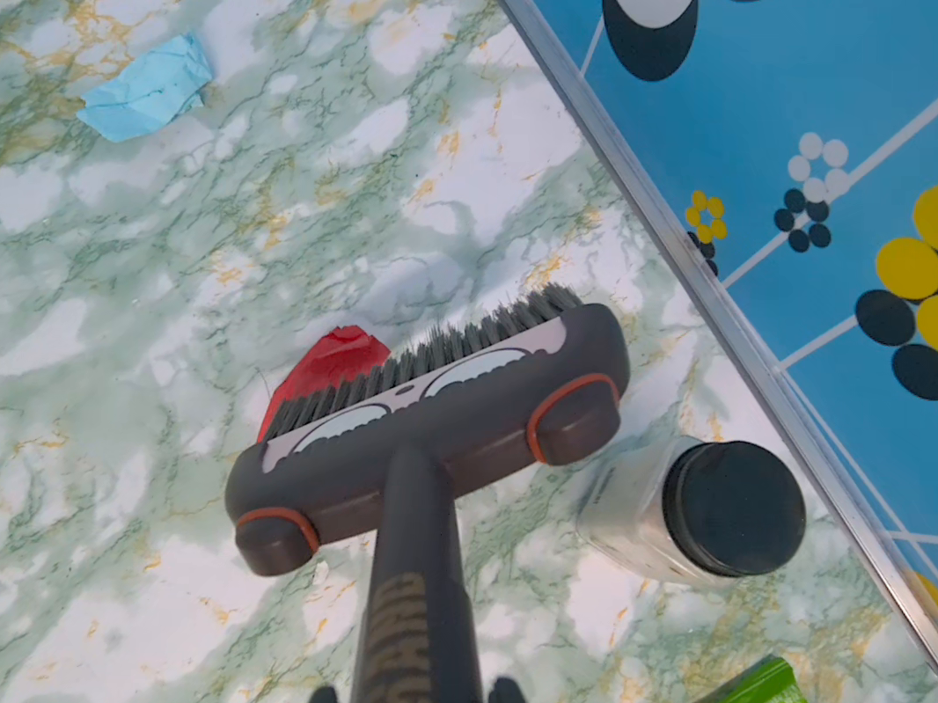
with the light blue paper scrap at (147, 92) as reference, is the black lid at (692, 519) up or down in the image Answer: Down.
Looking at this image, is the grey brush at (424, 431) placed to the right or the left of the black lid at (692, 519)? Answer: Left.
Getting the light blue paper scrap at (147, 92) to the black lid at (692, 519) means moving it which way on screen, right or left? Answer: Right.
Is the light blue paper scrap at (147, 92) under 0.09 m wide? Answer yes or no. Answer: Yes.
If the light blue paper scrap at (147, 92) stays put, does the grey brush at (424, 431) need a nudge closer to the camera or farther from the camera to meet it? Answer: Farther.
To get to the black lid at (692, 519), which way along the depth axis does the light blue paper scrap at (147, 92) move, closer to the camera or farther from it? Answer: Closer.
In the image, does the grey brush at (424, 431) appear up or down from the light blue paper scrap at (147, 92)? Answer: Down.
